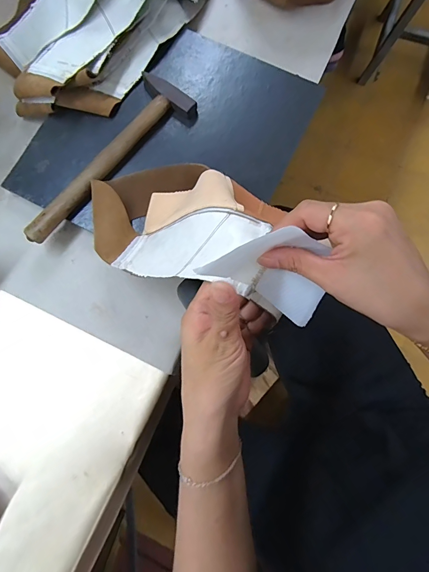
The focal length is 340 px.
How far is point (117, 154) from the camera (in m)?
0.41
